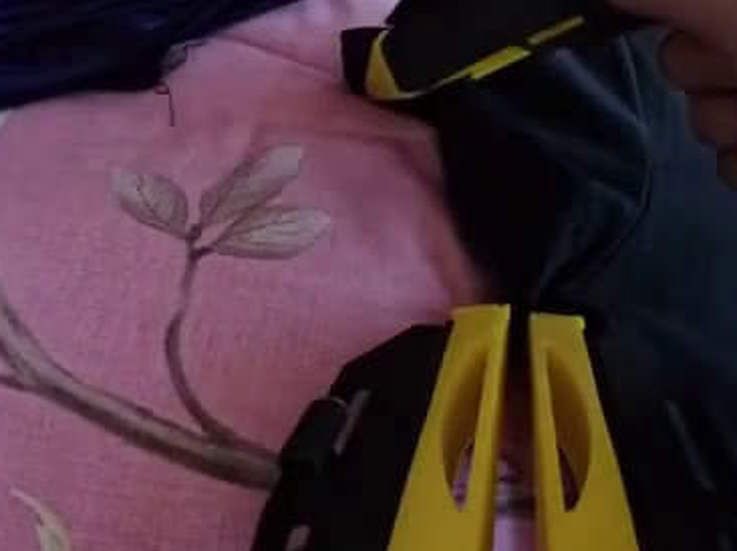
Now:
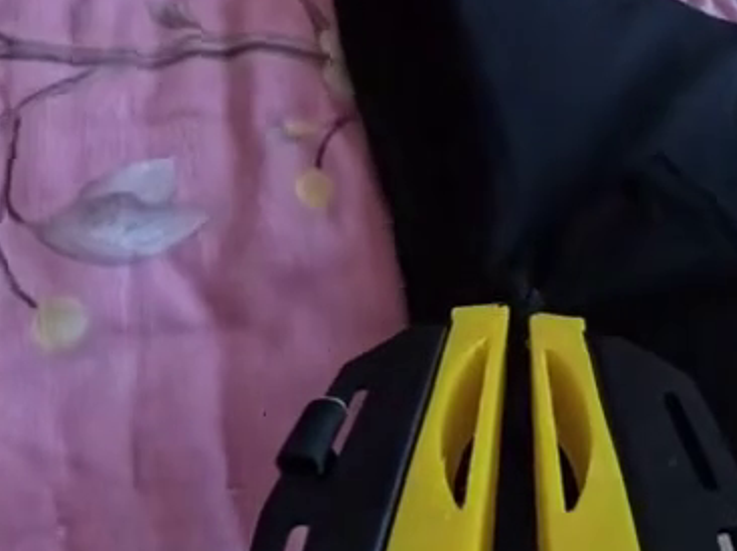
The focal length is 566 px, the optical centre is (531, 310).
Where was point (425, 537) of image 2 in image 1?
moved
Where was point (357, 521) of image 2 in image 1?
on the gripper
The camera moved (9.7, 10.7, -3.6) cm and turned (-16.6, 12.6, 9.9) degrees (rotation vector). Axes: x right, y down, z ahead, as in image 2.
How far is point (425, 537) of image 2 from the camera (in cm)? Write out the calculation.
In image 1: it moved, so can't triangulate
Depth by eye ≈ 7.3 cm
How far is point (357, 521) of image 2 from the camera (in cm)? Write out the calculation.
In image 1: it moves with the camera, so can't triangulate
Depth by eye ≈ 7.4 cm
